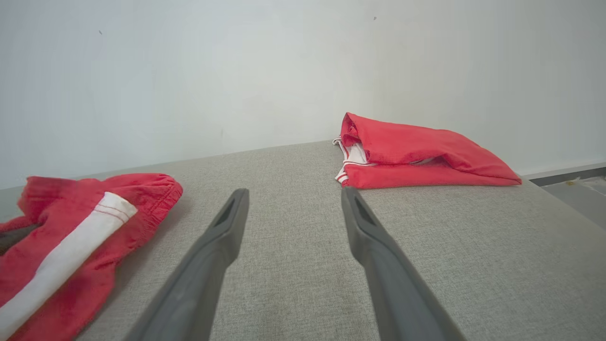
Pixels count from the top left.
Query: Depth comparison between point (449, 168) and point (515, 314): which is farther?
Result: point (449, 168)
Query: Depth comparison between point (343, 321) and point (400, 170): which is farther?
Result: point (400, 170)
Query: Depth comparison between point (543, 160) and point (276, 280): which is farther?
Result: point (543, 160)
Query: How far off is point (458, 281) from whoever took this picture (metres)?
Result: 0.18
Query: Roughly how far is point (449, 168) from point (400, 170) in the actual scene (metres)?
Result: 0.06
